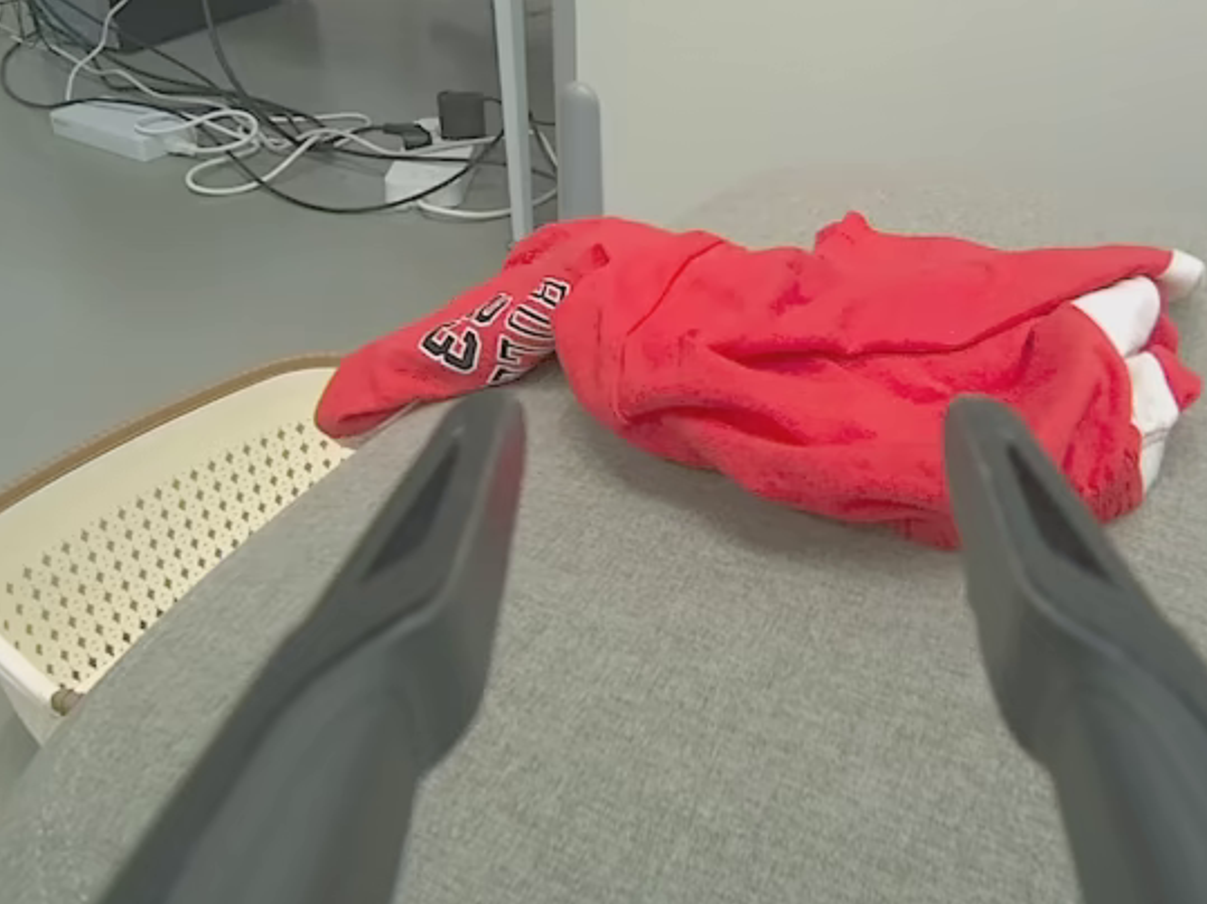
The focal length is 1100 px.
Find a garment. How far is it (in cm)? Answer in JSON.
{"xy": [816, 350], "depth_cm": 31.5}
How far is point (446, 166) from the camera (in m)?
1.41
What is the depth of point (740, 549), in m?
0.29
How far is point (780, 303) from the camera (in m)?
0.33
